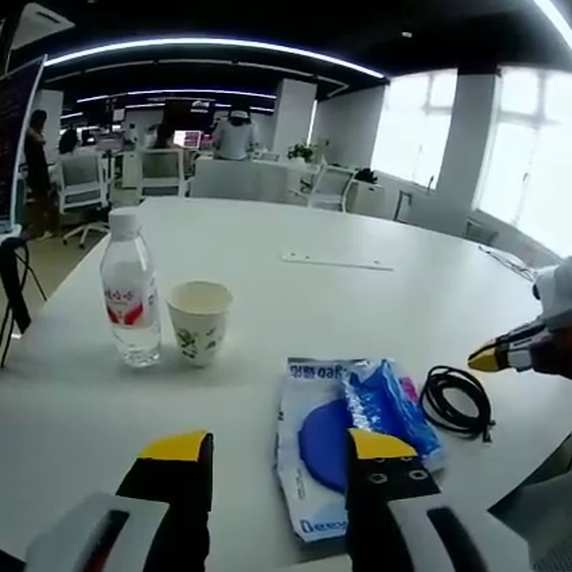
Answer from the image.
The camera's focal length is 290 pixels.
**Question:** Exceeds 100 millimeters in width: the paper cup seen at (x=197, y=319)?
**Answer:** no

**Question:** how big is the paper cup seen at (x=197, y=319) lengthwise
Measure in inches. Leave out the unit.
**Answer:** 3.7

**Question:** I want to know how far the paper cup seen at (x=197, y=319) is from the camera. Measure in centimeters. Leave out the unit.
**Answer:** 27.8

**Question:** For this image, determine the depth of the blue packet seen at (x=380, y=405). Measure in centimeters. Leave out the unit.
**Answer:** 27.3

